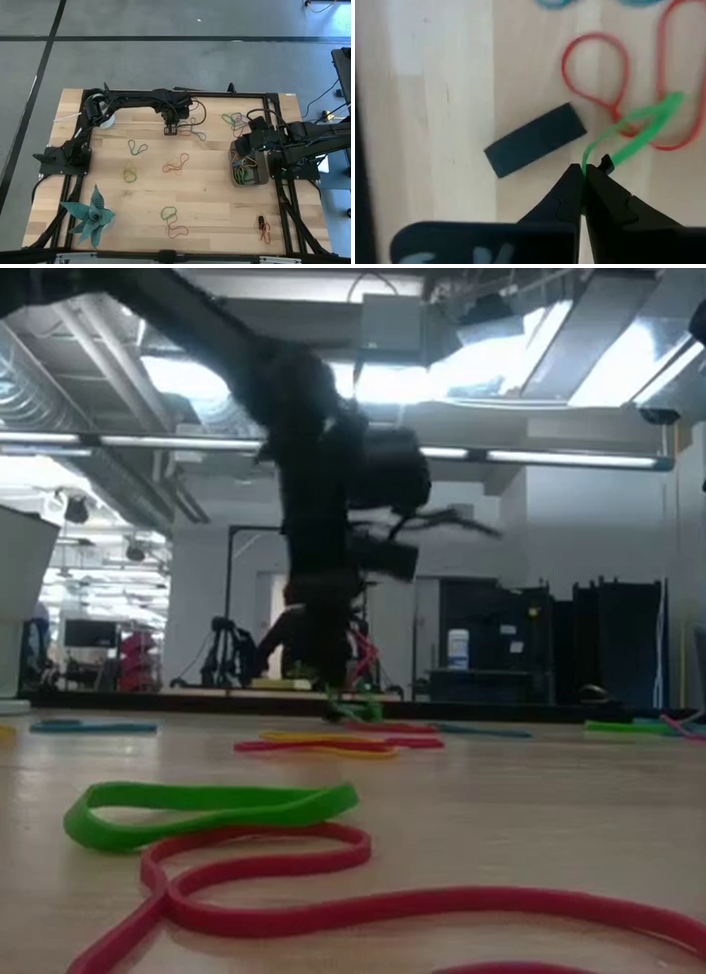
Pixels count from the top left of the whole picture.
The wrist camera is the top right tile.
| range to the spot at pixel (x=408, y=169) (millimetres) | 166 |
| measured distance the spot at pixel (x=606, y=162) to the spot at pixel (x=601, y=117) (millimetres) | 24 |
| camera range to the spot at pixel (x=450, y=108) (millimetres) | 150 |
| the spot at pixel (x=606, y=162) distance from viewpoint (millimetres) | 122 |
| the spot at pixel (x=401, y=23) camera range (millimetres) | 149 |
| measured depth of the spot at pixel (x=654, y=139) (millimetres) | 120 |
